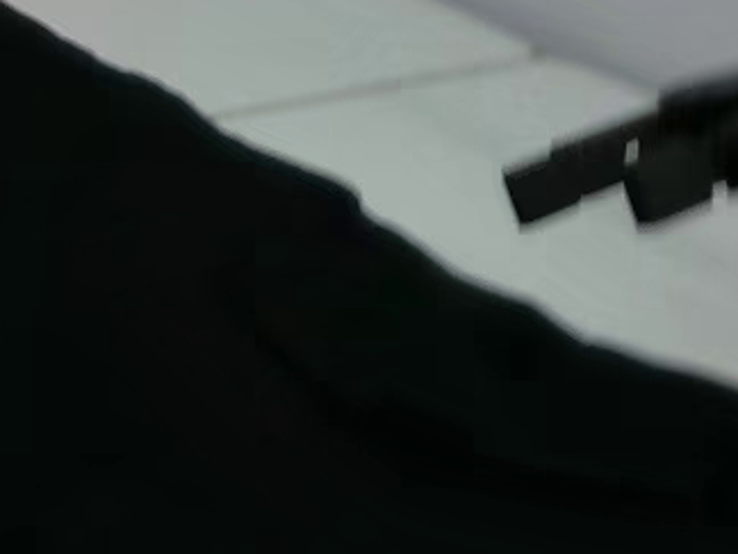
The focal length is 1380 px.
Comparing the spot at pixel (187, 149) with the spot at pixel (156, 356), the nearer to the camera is the spot at pixel (156, 356).
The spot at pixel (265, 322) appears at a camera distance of 48.6 cm.
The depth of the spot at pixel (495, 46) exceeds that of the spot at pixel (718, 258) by 24.4 cm.
